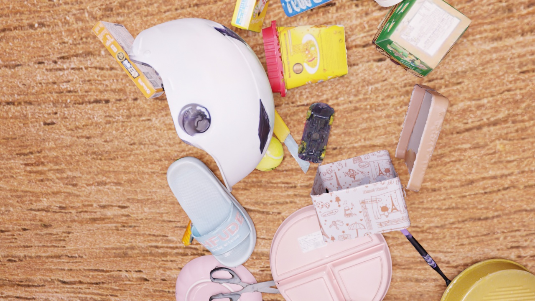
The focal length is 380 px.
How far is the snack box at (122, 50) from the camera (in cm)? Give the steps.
Edge pixels: (100, 21), (160, 95)
Actual span ≈ 17.1 cm
Span in pixels = √((160 - 100)² + (95 - 21)²) = 95 px
Distance = focal length · actual span / span in pixels = 380 · 17.1 / 95 = 68.4 cm
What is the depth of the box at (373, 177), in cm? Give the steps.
Edge pixels: (416, 84), (368, 235)
Actual span ≈ 24.6 cm
Span in pixels = √((416 - 368)² + (235 - 84)²) = 158 px
Distance = focal length · actual span / span in pixels = 380 · 24.6 / 158 = 59.2 cm
